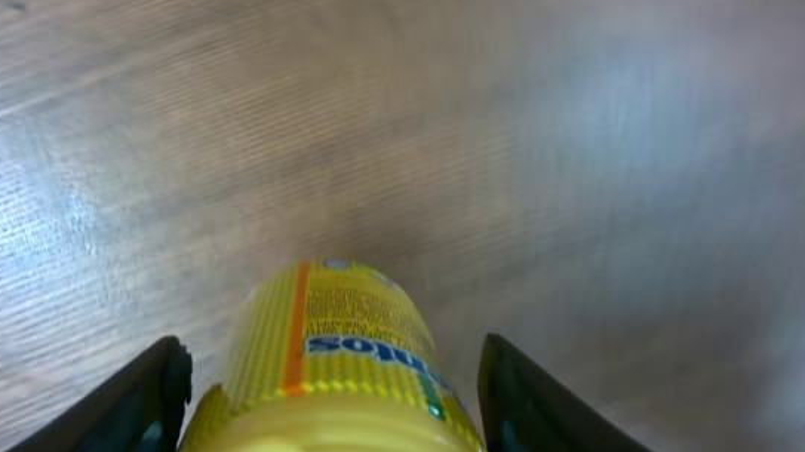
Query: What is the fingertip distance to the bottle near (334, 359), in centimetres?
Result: 1.7 centimetres
